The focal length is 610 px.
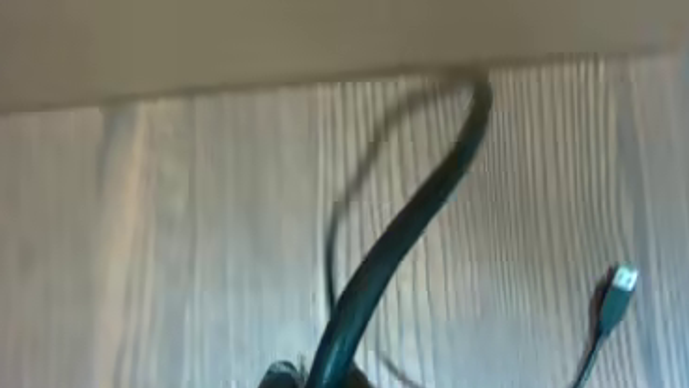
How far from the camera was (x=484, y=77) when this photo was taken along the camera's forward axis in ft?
1.42

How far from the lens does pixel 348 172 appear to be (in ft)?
1.43

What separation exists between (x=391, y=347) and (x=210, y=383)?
0.426 feet

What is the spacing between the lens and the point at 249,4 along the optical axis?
0.30m

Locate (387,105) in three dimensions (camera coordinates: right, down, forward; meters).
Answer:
(0.031, -0.064, 0.437)

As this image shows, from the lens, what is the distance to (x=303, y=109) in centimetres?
44.4

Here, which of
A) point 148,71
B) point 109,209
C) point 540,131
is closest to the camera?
point 148,71

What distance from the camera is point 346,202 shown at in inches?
17.01

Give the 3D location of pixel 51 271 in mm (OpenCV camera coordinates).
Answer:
(-221, 58, 453)

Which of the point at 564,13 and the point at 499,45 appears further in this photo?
the point at 499,45

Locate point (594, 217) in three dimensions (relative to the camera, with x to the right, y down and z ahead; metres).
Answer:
(0.169, 0.016, 0.414)

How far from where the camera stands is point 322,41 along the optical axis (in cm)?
35.9

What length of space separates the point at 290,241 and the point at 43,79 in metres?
0.20

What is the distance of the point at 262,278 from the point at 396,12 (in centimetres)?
21.1

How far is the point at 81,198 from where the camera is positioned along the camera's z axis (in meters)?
0.46

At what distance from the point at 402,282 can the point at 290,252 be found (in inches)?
3.21

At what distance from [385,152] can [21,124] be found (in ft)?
0.95

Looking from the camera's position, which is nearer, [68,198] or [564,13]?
[564,13]

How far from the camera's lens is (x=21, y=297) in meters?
0.45

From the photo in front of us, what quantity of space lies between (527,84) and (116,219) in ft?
1.04

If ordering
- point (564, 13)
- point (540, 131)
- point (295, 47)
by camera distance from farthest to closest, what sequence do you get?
point (540, 131) → point (295, 47) → point (564, 13)

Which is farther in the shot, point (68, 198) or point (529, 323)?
point (68, 198)

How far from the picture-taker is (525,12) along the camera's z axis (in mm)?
334
